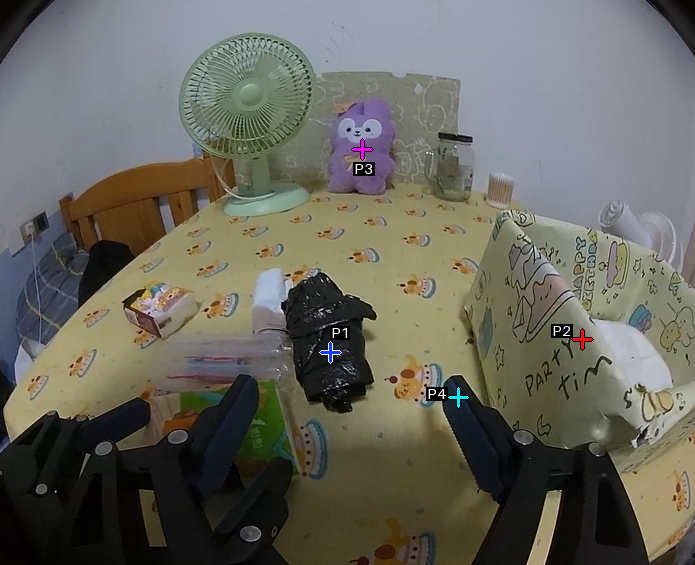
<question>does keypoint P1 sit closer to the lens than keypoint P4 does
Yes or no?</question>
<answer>No.</answer>
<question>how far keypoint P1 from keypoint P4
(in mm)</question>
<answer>~86 millimetres.</answer>
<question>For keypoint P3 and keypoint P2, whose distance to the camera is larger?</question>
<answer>Keypoint P3.</answer>
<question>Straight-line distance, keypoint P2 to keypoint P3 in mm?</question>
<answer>~530 millimetres.</answer>
